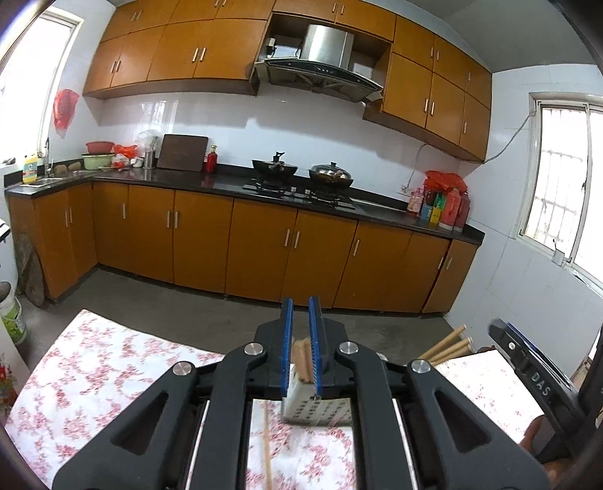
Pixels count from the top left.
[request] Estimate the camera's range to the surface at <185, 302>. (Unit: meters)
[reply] 1.40 m
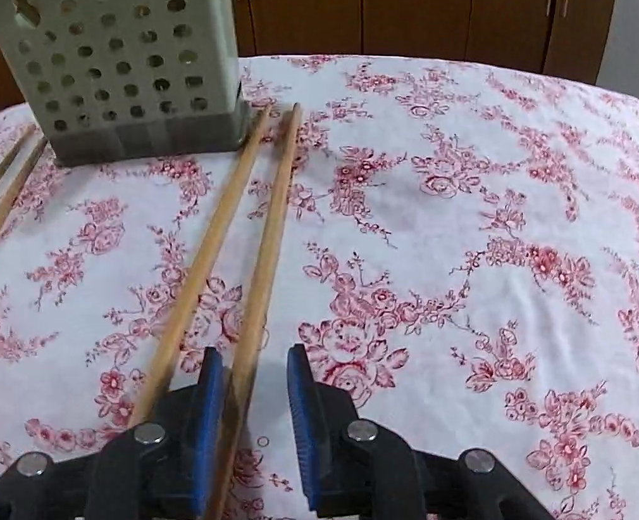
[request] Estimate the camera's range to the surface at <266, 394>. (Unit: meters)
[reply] 0.12 m
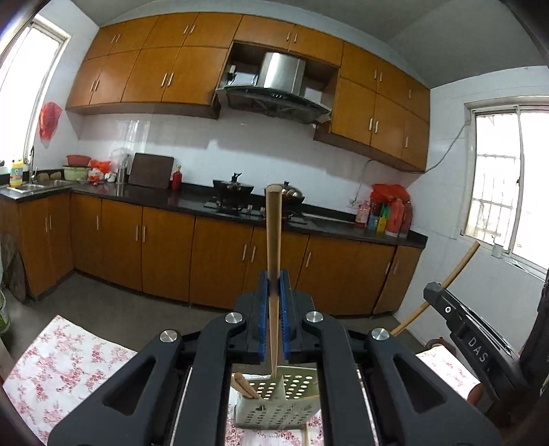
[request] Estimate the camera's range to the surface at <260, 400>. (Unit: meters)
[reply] 0.20 m
